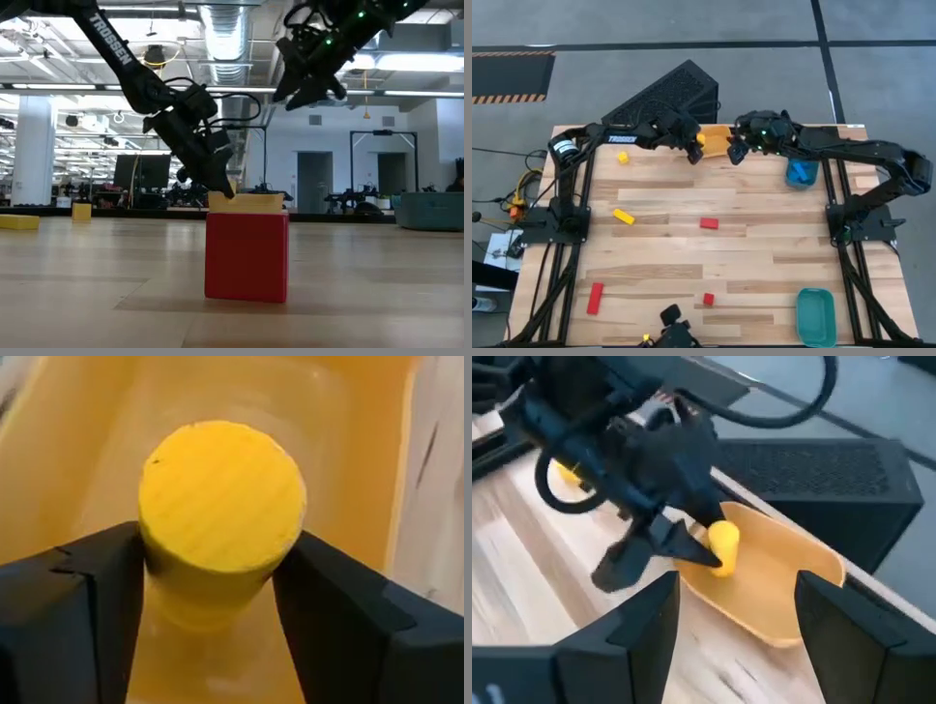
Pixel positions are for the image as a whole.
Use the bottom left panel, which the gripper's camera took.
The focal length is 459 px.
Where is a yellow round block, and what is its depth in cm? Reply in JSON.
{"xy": [220, 507], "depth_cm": 7.5}
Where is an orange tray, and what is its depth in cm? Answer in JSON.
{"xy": [372, 377], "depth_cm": 15.5}
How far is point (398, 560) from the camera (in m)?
0.157
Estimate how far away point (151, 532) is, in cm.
7.3
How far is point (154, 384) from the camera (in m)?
0.179
